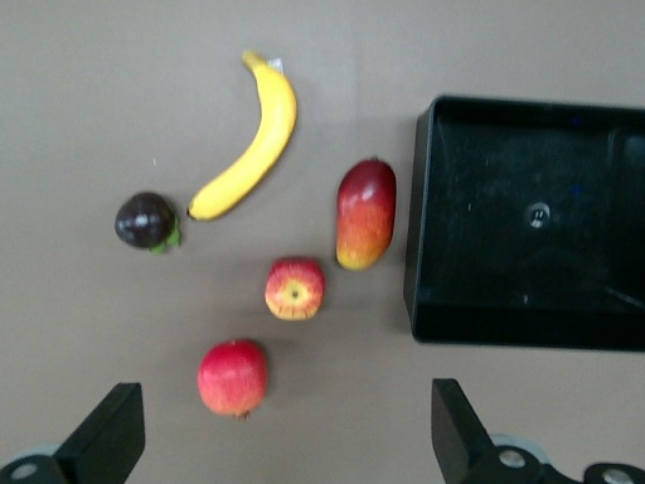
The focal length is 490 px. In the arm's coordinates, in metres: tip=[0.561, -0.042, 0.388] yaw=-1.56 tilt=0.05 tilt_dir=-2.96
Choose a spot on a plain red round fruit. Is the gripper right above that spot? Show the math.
Plain red round fruit: pixel (232, 377)
Where the gripper would land: (309, 212)
Error right in the picture ≈ -0.085 m
Error up in the picture ≈ -0.164 m
Picture right, in the arm's axes = (cos(yaw), sin(yaw)) = (cos(-1.56), sin(-1.56)) = (0.011, -1.000)
Picture up, in the arm's axes = (-sin(yaw), cos(yaw)) = (1.000, 0.011)
Move = error right × picture right + error up × picture up = -0.085 × (0.011, -1.000) + (-0.164) × (1.000, 0.011) = (-0.165, 0.083) m
Goal = tip + move = (0.561, -0.042) + (-0.165, 0.083) = (0.396, 0.041) m
Distance to move = √((-0.165)² + 0.083²) = 0.185 m
Lined up (within 0.02 m)? 0.185 ≥ 0.02, so no
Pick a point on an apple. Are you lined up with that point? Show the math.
Apple: pixel (296, 282)
Where the gripper would land: (309, 212)
Error right in the picture ≈ -0.014 m
Error up in the picture ≈ -0.064 m
Picture right, in the arm's axes = (cos(yaw), sin(yaw)) = (cos(-1.56), sin(-1.56)) = (0.011, -1.000)
Picture up, in the arm's axes = (-sin(yaw), cos(yaw)) = (1.000, 0.011)
Move = error right × picture right + error up × picture up = -0.014 × (0.011, -1.000) + (-0.064) × (1.000, 0.011) = (-0.064, 0.013) m
Goal = tip + move = (0.561, -0.042) + (-0.064, 0.013) = (0.497, -0.029) m
Distance to move = √((-0.064)² + 0.013²) = 0.065 m
Lined up (within 0.02 m)? 0.065 ≥ 0.02, so no
